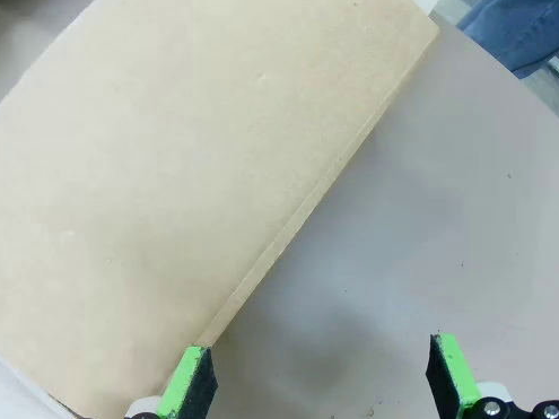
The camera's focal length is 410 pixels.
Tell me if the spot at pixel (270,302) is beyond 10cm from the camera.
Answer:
yes
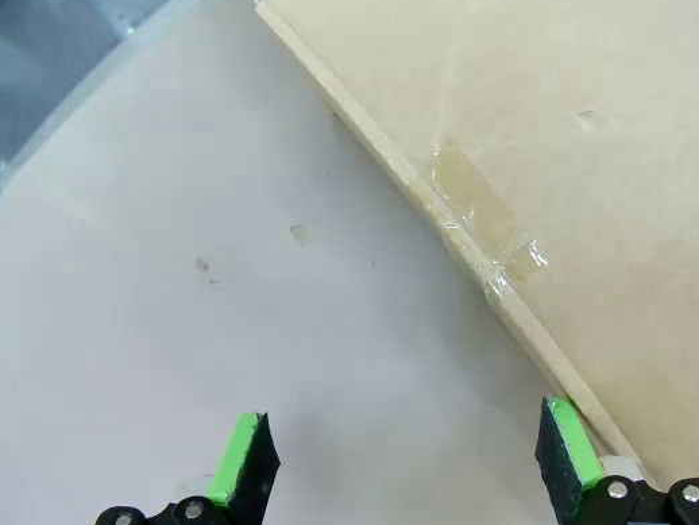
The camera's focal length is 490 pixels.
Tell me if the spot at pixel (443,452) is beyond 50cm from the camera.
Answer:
no
